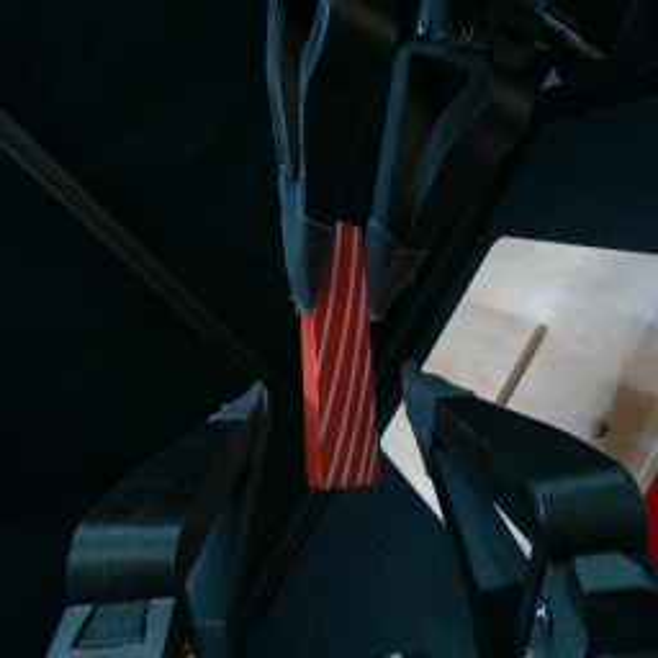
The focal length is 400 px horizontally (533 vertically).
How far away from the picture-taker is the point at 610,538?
7.2 centimetres

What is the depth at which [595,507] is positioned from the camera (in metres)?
0.07

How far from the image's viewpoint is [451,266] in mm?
651

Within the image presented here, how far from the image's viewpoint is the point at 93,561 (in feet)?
0.23

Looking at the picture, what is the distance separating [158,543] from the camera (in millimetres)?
70

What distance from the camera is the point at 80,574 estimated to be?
0.07 metres

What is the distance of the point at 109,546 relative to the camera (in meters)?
0.07

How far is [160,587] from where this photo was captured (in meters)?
0.07

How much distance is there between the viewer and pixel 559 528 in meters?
0.07
